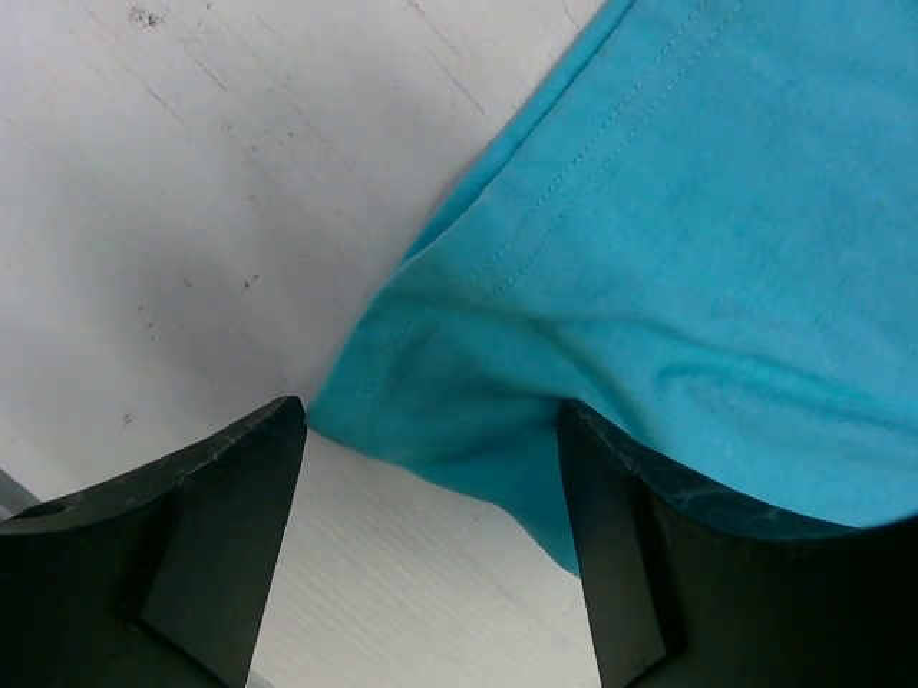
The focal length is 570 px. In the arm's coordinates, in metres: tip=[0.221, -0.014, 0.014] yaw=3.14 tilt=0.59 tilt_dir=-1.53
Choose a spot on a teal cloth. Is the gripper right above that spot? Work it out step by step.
Teal cloth: pixel (677, 250)
Where the gripper would land: (428, 408)
Gap right in the image ≈ 0.061 m
Gap up in the image ≈ 0.043 m
Image right, in the arm's axes = (cos(yaw), sin(yaw)) = (cos(3.14), sin(3.14)) = (-1.000, 0.002)
Image up, in the arm's axes = (-sin(yaw), cos(yaw)) = (-0.002, -1.000)
Move = gap right · image right + gap up · image up = 0.061 · (-1.000, 0.002) + 0.043 · (-0.002, -1.000) = (-0.061, -0.043) m
New position = tip + move = (0.221, -0.014) + (-0.061, -0.043) = (0.160, -0.057) m
Distance to move = √((-0.061)² + (-0.043)²) = 0.075 m
Lined up (within 0.02 m)? 0.075 ≥ 0.02, so no
